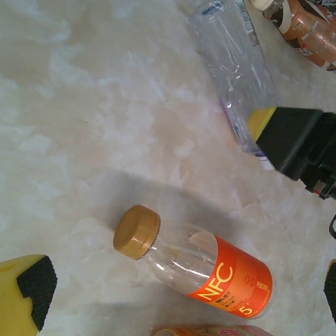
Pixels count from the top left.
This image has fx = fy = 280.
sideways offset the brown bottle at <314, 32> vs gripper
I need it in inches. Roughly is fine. right by 6
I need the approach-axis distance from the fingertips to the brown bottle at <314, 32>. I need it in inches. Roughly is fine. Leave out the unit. 13
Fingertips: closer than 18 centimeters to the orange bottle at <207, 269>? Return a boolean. true
